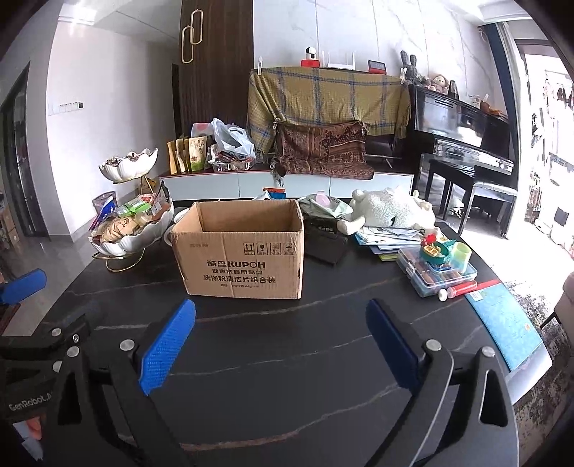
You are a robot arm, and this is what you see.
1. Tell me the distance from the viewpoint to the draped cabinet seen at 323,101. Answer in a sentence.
The camera sees the draped cabinet seen at 323,101 at a depth of 140.2 centimeters.
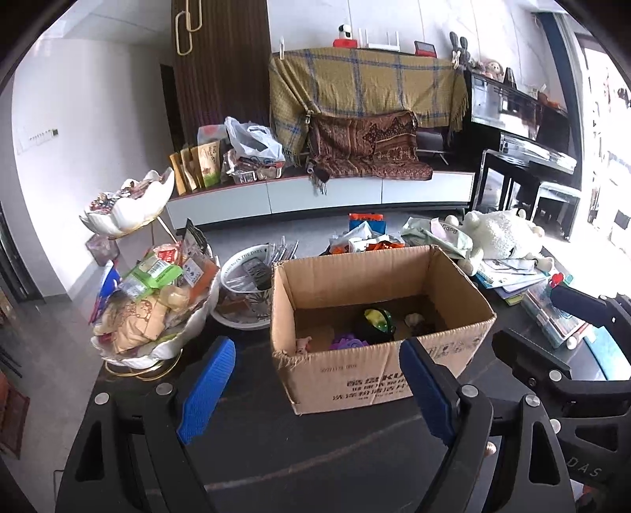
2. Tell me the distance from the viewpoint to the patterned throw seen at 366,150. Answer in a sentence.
The camera sees the patterned throw seen at 366,150 at a depth of 136.5 centimeters.
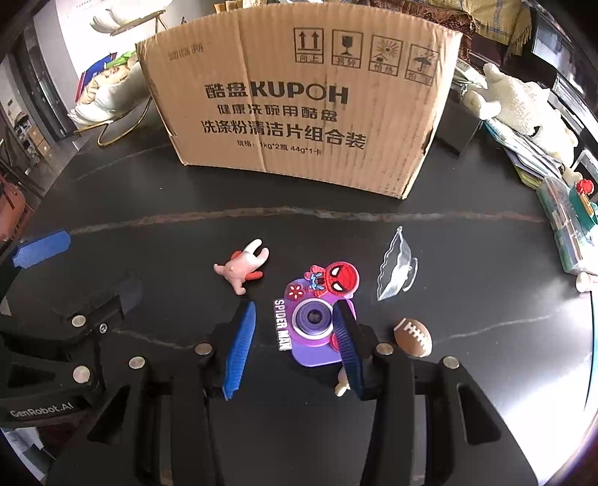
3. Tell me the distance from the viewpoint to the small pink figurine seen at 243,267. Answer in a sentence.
The camera sees the small pink figurine seen at 243,267 at a depth of 15.5 centimeters.
